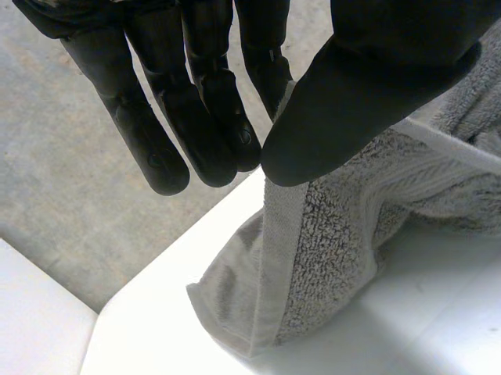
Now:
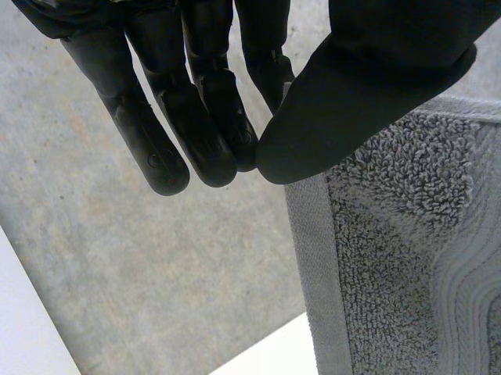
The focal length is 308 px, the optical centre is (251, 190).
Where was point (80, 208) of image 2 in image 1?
out of view
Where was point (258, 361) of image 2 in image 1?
[211, 224]
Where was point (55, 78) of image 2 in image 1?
out of view
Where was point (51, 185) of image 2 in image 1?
out of view
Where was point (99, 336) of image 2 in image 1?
[50, 235]
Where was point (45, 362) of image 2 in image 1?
out of view
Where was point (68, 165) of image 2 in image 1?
out of view
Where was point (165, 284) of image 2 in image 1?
[104, 174]
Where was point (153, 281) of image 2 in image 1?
[90, 173]
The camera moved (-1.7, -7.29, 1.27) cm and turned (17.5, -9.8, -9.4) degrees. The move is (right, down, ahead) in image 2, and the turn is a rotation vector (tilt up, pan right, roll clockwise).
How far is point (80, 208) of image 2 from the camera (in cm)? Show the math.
Match in image 1: out of view, so can't triangulate
Depth ≈ 63.3 cm
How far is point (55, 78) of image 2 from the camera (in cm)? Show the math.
Match in image 1: out of view, so can't triangulate
Depth ≈ 65.1 cm
